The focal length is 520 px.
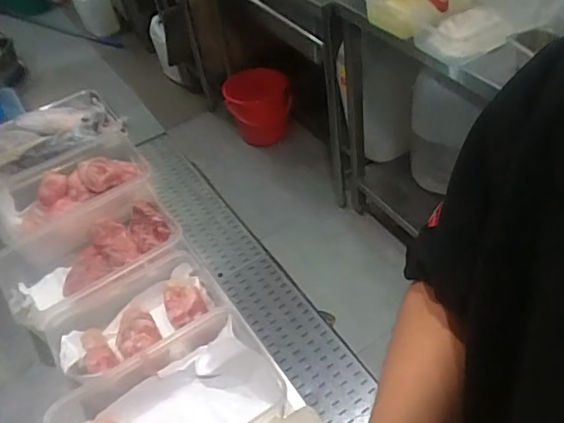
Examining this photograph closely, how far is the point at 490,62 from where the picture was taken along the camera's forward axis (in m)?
1.131

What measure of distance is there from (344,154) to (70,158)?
4.514 feet

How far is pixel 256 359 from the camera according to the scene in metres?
0.644

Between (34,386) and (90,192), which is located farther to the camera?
(90,192)

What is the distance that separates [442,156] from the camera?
1395 millimetres

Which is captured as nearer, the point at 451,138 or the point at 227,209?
the point at 451,138

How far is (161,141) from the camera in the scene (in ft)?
7.615

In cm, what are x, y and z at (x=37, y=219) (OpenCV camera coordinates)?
(-39.8, 1.2, 88.0)

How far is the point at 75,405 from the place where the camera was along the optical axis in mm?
655

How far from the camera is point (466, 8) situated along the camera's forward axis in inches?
48.21

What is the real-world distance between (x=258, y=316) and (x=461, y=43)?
40.62 inches

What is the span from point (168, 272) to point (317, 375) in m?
0.895

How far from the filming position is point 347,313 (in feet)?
5.234

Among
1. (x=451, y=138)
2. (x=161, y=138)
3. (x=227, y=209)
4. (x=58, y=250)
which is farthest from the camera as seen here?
(x=161, y=138)

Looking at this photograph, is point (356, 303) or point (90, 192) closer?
point (90, 192)

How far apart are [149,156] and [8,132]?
1.175 metres

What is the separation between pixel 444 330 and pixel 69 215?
662mm

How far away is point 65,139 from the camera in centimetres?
98.8

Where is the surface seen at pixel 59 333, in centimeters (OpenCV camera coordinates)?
(-30.9, 17.0, 74.9)

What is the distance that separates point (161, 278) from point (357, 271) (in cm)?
89.9

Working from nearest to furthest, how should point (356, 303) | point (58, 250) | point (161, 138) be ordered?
point (58, 250)
point (356, 303)
point (161, 138)

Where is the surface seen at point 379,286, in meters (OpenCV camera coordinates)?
(0.298, 0.229, 1.566)

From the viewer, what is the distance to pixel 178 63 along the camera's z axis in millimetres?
2748
